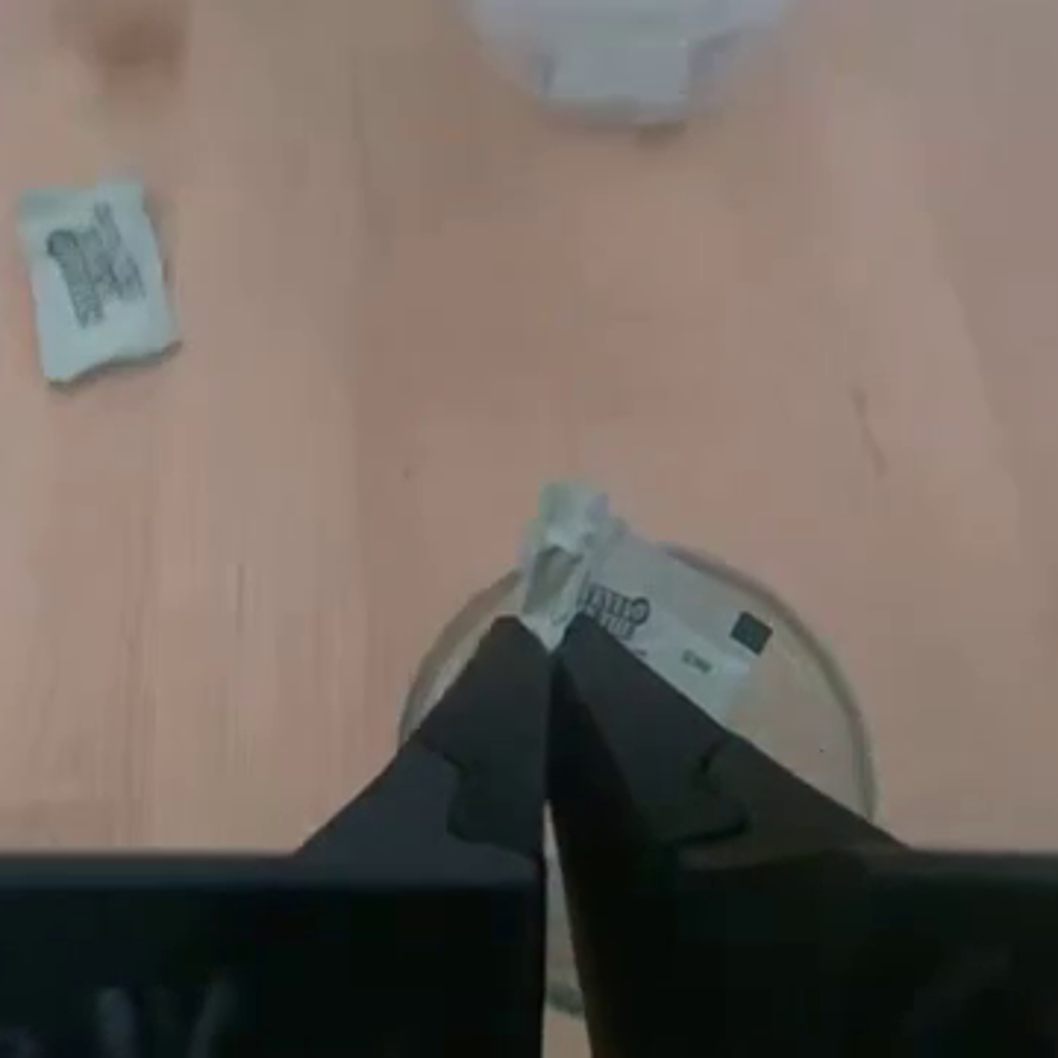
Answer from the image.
Question: Confirm or deny: the small pale green paper sachet seen at <86, 236> is wider than 6 cm. Write 1 for yes and 0 for no.
Answer: 0

Question: I want to know how far the small pale green paper sachet seen at <86, 236> is from the camera. Use centimetres.
Answer: approximately 24.5 cm

